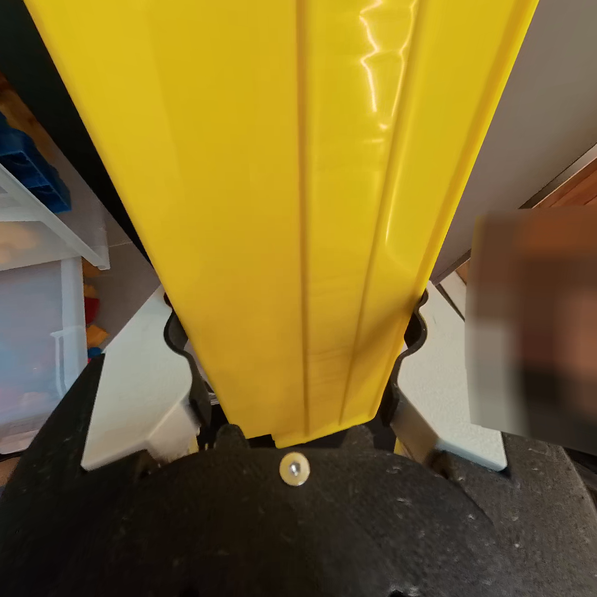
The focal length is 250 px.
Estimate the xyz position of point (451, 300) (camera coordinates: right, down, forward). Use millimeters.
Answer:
(1330, 20, 2176)

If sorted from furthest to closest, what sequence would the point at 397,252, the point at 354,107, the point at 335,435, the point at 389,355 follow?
the point at 335,435, the point at 389,355, the point at 397,252, the point at 354,107

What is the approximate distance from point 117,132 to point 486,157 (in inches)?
23.37

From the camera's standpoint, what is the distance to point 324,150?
7.3 cm

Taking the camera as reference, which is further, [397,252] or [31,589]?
[397,252]

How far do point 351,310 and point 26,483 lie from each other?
107mm

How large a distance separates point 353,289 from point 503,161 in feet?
1.793

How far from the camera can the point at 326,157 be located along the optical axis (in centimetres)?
7.4

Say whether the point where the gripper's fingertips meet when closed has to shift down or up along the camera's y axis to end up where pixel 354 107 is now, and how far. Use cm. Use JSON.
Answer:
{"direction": "up", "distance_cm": 3.7}

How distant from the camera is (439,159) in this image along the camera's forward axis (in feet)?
0.263

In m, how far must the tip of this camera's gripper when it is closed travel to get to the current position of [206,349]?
0.069

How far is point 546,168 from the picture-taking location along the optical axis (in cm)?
43.5

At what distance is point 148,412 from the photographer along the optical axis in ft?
0.211

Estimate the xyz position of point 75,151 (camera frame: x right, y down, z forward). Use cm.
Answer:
(-15.0, -9.9, 16.9)

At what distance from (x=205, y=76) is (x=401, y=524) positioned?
3.95 inches

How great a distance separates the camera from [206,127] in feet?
0.213

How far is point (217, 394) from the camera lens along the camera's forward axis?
0.135 metres

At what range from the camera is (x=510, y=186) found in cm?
48.4

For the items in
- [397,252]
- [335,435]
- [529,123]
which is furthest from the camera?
[529,123]

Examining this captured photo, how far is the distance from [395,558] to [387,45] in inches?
4.12

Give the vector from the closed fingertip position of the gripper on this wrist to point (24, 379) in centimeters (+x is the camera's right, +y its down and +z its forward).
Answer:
(-28.3, 9.8, 10.6)

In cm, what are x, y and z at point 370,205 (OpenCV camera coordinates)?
(2.5, -3.2, 8.6)

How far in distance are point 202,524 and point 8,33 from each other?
22.8 cm

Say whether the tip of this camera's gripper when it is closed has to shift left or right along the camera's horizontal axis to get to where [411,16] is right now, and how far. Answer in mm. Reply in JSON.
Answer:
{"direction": "right", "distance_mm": 26}

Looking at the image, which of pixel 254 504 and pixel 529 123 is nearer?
pixel 254 504

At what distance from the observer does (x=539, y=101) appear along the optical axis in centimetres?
36.8

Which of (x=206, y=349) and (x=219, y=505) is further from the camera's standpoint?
(x=206, y=349)
